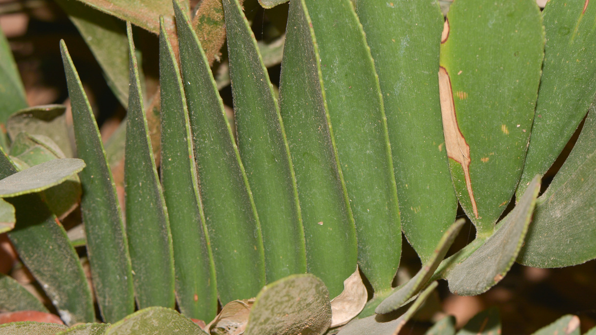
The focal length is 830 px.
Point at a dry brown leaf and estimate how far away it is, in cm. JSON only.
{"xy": [349, 301], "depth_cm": 28.0}
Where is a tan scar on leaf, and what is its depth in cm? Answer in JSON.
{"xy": [454, 132], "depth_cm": 26.4}
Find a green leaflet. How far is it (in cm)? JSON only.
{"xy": [355, 121], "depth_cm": 26.2}
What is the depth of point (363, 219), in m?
0.272
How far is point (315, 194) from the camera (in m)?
0.267
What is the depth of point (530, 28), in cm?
24.5
